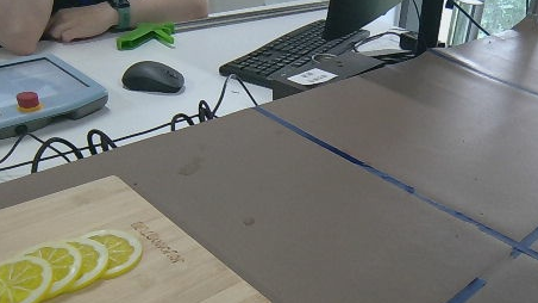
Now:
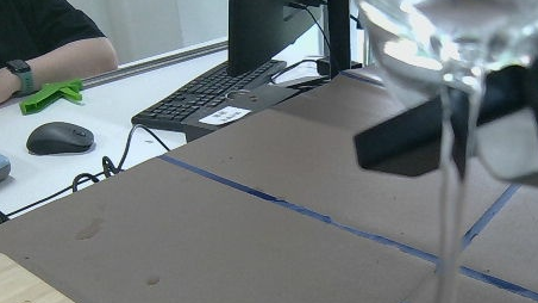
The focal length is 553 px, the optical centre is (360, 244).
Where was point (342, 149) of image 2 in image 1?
[427, 125]
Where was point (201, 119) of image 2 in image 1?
[289, 78]
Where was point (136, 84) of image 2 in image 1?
[223, 34]
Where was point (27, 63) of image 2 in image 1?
[127, 0]
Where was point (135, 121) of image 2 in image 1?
[223, 70]
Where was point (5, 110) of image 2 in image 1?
[102, 42]
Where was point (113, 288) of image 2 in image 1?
[213, 222]
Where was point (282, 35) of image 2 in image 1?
[377, 5]
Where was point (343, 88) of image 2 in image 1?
[430, 66]
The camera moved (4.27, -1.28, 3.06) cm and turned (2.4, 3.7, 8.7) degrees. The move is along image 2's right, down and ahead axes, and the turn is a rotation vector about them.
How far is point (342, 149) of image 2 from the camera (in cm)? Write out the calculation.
Match in image 1: (427, 125)
Lens distortion: small
With the camera's turn undone = (427, 125) rotated by (-2.4, -3.7, -8.7) degrees = (374, 144)
Disparity in x = 374 − 342 = 32 px
Pixels from centre = 374 − 360 = 14 px
Depth = (focal length × move right − pixels from centre × move ahead) ÷ disparity = (553 × 4.27 − 14 × 3.06) ÷ 32 = (2361.31 − 42.84) ÷ 32 = 2318.47 ÷ 32 = 72.5 cm
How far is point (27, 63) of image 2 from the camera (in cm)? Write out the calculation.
Match in image 1: (127, 0)
Lens distortion: small
With the camera's turn undone = (127, 0) rotated by (-2.4, -3.7, -8.7) degrees = (55, 61)
Disparity in x = 55 − 27 = 28 px
Pixels from centre = 55 − 360 = -305 px
Depth = (focal length × move right − pixels from centre × move ahead) ÷ disparity = (553 × 4.27 − (-305) × 3.06) ÷ 28 = (2361.31 − (-933.3)) ÷ 28 = 3294.61 ÷ 28 = 117.7 cm
